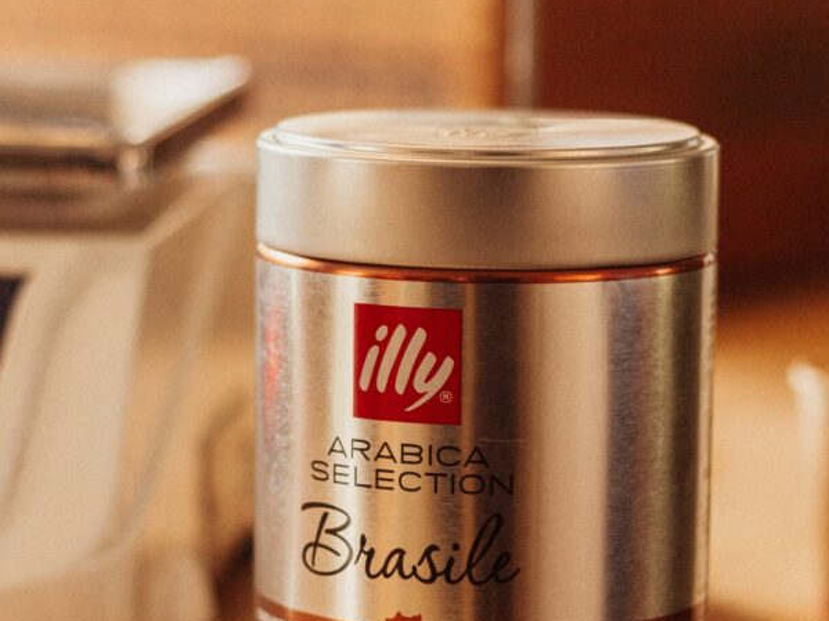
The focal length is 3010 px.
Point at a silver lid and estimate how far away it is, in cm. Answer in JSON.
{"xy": [486, 191], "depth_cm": 52.6}
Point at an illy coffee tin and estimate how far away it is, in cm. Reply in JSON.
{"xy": [482, 497], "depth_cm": 53.8}
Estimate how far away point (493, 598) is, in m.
0.541
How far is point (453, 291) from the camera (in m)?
0.529
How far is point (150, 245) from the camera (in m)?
0.679
